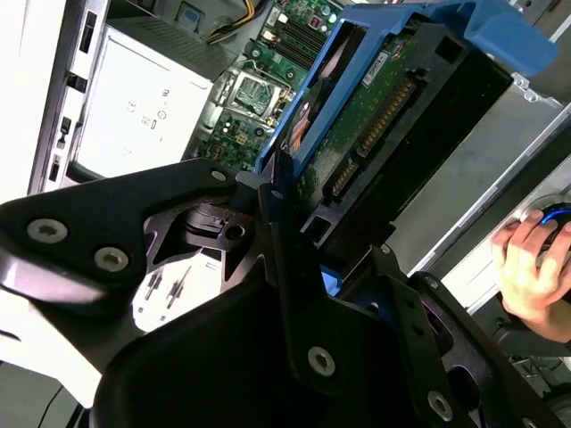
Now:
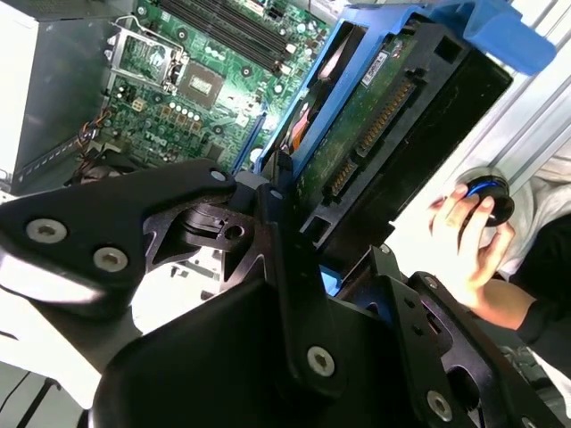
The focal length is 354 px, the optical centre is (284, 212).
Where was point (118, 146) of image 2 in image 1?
hidden
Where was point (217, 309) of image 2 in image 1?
on the gripper
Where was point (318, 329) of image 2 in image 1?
on the gripper
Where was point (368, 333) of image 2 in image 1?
on the gripper
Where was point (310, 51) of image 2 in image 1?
hidden
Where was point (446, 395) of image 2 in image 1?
on the gripper
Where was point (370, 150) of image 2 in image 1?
moved
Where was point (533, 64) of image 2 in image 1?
moved
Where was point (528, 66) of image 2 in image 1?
moved
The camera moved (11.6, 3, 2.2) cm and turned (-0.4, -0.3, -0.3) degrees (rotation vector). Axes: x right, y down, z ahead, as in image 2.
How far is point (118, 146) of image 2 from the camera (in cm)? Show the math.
Same point in image 1: hidden, so can't triangulate
Depth: about 42.7 cm
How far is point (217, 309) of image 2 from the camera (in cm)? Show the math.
Same point in image 1: it moves with the camera, so can't triangulate
Depth: about 7.3 cm
